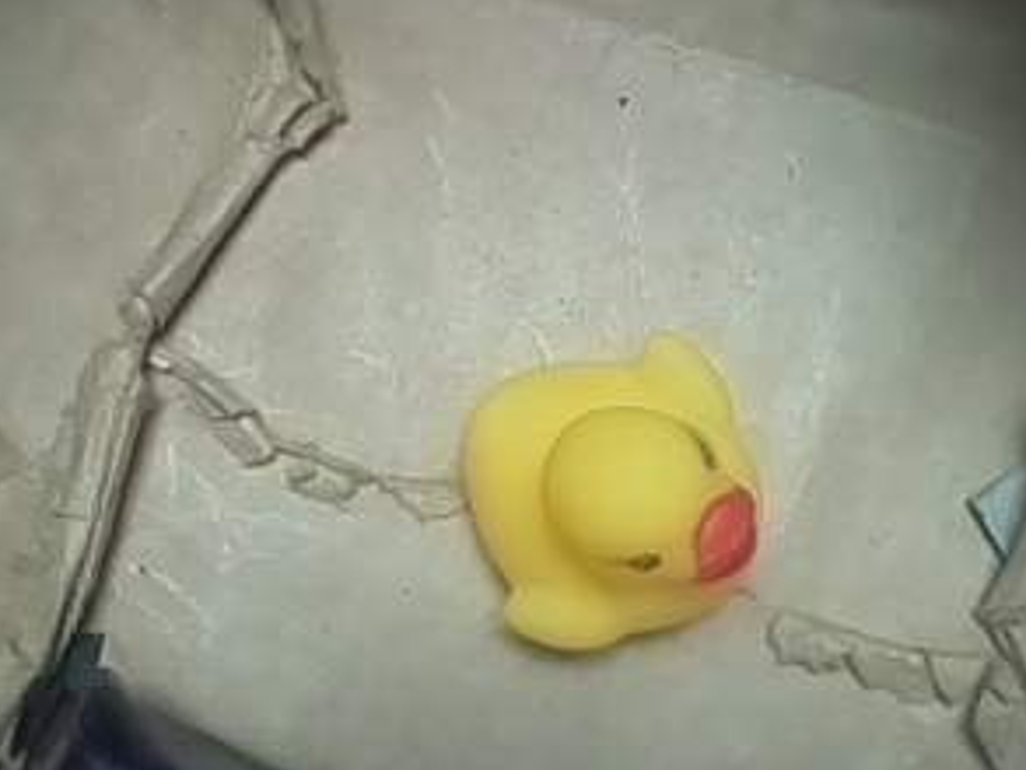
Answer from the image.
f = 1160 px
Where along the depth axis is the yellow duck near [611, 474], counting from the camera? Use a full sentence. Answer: In camera coordinates, the yellow duck near [611, 474] has a depth of 11.1 cm.
